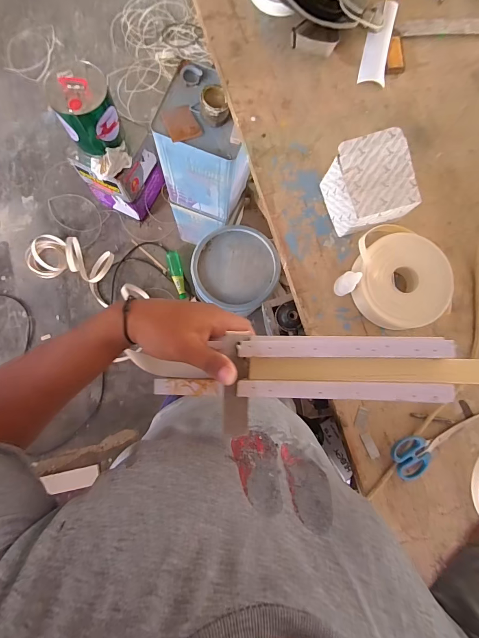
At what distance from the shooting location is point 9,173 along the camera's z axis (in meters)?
1.513

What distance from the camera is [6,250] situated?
1454 mm

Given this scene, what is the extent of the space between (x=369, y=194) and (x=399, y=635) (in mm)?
566

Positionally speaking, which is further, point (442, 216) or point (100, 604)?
point (442, 216)

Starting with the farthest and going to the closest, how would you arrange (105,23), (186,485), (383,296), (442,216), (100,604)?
1. (105,23)
2. (442,216)
3. (383,296)
4. (186,485)
5. (100,604)

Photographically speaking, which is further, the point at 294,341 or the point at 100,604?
the point at 294,341

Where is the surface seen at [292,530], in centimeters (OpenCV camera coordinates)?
(3.9, 15.7, 23.8)

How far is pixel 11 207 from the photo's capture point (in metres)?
1.485

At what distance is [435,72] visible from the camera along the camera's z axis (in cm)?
70.6

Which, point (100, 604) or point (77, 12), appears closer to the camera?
point (100, 604)

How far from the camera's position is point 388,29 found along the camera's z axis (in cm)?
70.0

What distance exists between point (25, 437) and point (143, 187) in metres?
1.229

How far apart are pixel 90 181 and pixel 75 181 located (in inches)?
10.88

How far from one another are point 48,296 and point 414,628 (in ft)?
5.207

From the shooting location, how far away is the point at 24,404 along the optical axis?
0.314 m

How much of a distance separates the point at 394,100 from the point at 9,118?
1.786 metres

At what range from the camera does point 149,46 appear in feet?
5.366

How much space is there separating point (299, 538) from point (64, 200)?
1.693m

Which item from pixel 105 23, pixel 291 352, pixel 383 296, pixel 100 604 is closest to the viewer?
pixel 100 604

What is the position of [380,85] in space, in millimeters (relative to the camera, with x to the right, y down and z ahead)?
(305, -506, 694)

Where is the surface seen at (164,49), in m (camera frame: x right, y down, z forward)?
(-0.384, -1.389, 1.651)

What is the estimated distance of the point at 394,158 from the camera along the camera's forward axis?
0.563 m

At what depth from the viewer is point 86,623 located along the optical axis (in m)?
0.164
